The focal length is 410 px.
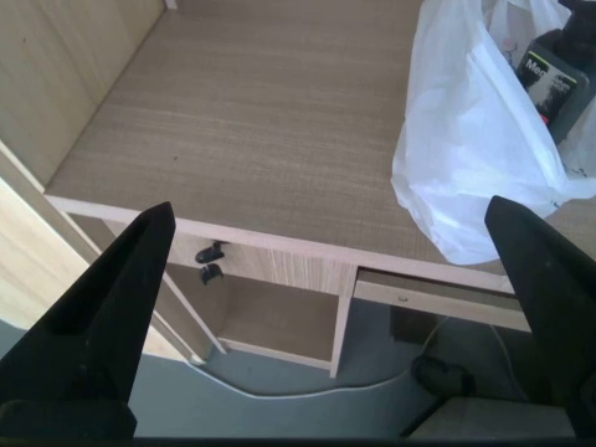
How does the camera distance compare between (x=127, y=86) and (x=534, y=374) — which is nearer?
(x=127, y=86)

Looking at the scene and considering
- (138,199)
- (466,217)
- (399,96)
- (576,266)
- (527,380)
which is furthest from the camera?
(527,380)

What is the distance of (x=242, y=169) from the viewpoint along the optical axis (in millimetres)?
381

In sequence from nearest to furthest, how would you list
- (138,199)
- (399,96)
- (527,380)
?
(138,199) → (399,96) → (527,380)

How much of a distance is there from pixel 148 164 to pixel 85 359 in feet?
1.11

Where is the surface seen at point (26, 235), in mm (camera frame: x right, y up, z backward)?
(-291, -13, -426)

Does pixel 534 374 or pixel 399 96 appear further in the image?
pixel 534 374

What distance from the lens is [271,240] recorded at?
0.35 meters

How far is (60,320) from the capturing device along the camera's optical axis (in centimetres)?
8.1

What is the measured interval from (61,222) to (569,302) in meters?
0.44

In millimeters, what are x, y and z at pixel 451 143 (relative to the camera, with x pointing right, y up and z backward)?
(103, 54, -274)

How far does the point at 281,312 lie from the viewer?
0.86 metres

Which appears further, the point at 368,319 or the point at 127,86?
the point at 368,319

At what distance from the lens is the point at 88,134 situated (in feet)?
1.35

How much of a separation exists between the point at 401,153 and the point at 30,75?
1.064 ft

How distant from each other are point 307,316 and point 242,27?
1.882 feet

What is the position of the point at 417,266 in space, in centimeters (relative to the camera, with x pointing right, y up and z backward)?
(10.0, -3.6, -34.0)

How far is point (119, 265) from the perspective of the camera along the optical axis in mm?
98

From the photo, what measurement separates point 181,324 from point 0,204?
1.399ft

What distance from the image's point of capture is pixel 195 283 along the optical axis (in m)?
0.68

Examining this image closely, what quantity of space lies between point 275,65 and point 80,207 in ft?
0.83

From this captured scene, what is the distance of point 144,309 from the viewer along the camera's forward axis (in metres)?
0.10

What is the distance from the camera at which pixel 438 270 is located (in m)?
0.34
